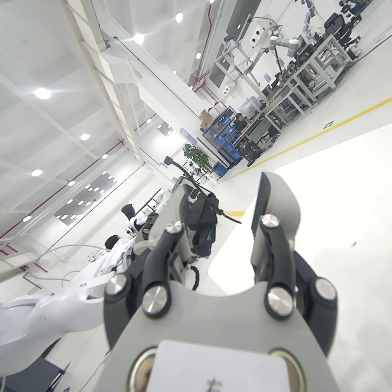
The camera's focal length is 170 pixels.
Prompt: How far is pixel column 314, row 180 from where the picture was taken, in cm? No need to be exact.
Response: 47 centimeters

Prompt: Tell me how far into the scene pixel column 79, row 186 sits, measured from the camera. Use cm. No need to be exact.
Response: 687 centimeters

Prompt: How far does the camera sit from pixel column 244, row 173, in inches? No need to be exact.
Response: 156 inches

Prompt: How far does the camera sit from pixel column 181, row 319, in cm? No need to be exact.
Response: 6 centimeters

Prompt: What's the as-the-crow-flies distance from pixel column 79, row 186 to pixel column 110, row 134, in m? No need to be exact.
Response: 2.23 meters

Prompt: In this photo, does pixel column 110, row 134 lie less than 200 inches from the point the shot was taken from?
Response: Nope

